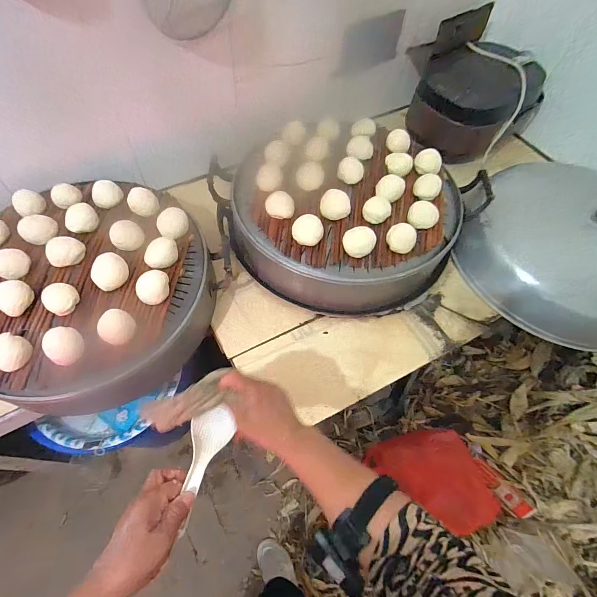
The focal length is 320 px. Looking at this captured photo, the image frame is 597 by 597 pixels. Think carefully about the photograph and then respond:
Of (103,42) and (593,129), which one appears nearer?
(103,42)

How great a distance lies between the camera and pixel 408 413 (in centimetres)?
113.3

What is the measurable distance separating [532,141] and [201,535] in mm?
1771

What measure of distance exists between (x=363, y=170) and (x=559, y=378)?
0.86m

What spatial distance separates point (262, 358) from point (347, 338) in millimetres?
201

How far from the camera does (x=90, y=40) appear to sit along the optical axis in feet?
2.26

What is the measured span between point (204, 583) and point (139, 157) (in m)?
1.36

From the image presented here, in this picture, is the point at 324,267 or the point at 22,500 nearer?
the point at 324,267

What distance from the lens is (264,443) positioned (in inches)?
15.35

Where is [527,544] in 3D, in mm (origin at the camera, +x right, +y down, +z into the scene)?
(611, 663, 868)

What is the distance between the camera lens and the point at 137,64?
75.6 centimetres

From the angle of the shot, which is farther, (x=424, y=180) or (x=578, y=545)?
(x=578, y=545)

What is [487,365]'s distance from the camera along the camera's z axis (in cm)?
110.7

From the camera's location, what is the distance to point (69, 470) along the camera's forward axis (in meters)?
1.01

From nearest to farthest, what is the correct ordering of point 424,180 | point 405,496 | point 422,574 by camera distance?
point 422,574 < point 405,496 < point 424,180

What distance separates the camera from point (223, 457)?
1155 mm

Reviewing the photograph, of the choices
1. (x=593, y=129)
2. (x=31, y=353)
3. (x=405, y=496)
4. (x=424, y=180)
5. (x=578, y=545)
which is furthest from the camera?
(x=593, y=129)

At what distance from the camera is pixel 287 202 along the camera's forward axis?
2.361ft

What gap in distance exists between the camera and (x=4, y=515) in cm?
95.3

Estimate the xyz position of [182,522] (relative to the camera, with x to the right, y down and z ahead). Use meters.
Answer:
(-0.126, 0.244, 0.322)

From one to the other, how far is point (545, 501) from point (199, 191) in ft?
4.46

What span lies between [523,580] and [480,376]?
560 mm

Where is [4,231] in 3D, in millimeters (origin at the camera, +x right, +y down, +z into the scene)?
(-616, -138, 638)
